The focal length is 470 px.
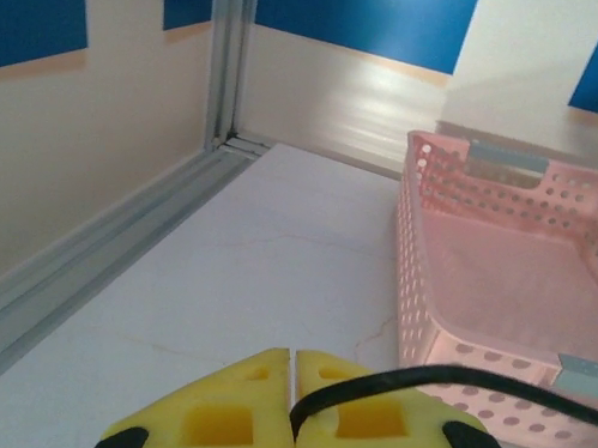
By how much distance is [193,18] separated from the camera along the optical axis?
50.9cm

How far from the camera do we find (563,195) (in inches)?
18.89

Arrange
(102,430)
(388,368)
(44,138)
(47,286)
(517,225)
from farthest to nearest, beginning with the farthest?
1. (517,225)
2. (44,138)
3. (47,286)
4. (388,368)
5. (102,430)

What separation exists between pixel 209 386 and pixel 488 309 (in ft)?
1.159

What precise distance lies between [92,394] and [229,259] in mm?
150

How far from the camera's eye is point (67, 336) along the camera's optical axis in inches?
11.63

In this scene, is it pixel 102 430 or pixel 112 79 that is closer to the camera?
pixel 102 430

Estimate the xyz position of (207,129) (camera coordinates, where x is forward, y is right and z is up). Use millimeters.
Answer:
(624, -122, 126)

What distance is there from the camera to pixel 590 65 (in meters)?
0.475

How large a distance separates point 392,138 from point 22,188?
0.408 metres

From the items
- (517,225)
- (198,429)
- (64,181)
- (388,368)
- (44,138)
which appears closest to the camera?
(198,429)

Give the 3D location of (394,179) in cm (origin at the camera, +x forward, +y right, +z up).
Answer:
(58.2, 11.8, 5.6)

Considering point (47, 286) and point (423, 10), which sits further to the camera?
point (423, 10)

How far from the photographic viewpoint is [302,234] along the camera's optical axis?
43.4 centimetres

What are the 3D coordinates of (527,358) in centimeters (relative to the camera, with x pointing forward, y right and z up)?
(23.4, 11.1, -6.5)

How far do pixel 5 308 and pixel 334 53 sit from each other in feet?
1.418

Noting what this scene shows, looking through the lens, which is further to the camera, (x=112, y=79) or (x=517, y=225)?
(x=517, y=225)

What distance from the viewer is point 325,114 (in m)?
0.600

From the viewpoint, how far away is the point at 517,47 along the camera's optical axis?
1.607ft

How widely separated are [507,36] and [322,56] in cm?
20.6

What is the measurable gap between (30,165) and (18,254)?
7.7 cm

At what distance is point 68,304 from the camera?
1.058 feet

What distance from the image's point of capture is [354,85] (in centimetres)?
56.9
